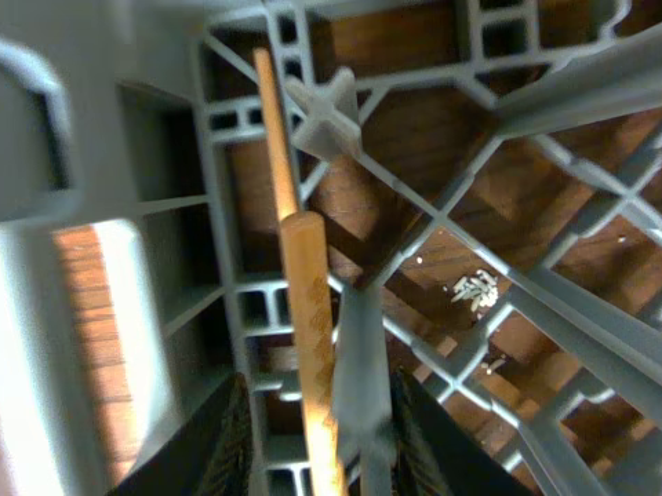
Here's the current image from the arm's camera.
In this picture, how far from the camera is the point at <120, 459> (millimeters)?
About 184 millimeters.
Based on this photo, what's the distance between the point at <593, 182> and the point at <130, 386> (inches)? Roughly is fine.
Roughly 7 inches.
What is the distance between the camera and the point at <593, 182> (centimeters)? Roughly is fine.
About 14 centimeters.
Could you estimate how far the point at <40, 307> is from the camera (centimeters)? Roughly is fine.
That's 7 centimeters.
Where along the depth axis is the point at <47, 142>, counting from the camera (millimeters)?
That's 83 millimeters.
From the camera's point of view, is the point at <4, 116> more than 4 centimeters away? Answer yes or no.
Yes.
